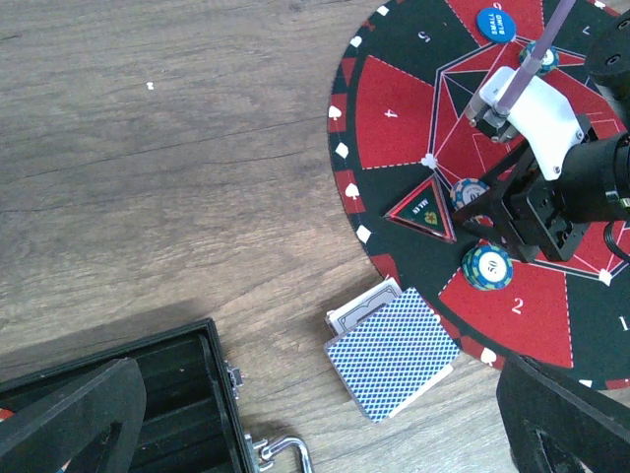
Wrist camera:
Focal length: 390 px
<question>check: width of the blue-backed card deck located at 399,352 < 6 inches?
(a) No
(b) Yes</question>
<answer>(b)</answer>
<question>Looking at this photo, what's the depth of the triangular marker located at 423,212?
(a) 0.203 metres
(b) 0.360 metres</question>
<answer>(b)</answer>
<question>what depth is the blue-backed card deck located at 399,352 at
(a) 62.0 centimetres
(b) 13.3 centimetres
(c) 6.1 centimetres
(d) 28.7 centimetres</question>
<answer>(d)</answer>
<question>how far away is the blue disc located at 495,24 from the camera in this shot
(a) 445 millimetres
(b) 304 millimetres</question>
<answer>(a)</answer>
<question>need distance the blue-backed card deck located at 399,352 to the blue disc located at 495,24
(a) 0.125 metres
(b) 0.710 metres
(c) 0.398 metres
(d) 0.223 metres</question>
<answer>(c)</answer>
